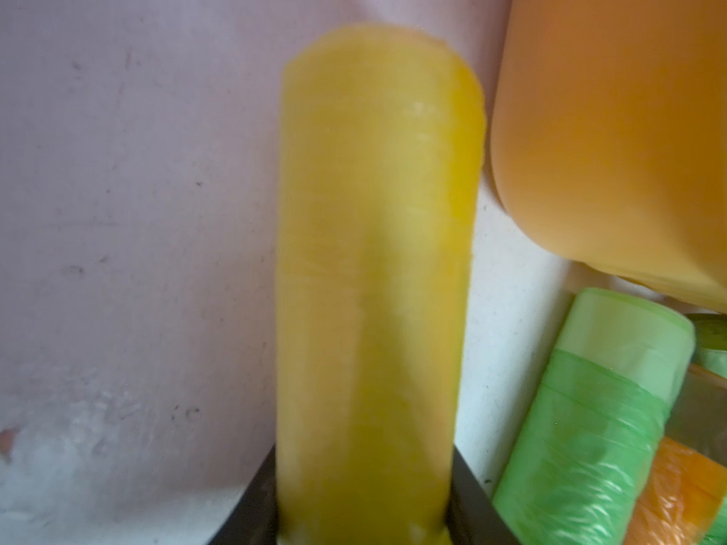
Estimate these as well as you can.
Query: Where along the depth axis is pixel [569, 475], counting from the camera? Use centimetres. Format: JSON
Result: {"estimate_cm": 11.5}
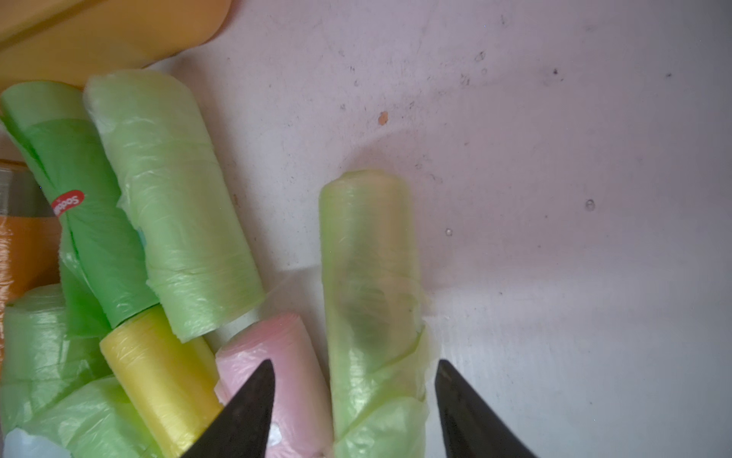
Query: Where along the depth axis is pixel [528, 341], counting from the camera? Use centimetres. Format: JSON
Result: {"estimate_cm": 15.3}
